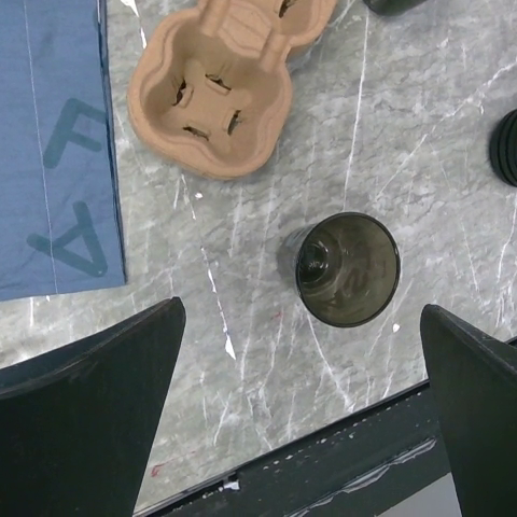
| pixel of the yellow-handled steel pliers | Not found. |
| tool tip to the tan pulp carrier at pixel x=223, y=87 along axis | 24.0 centimetres. |
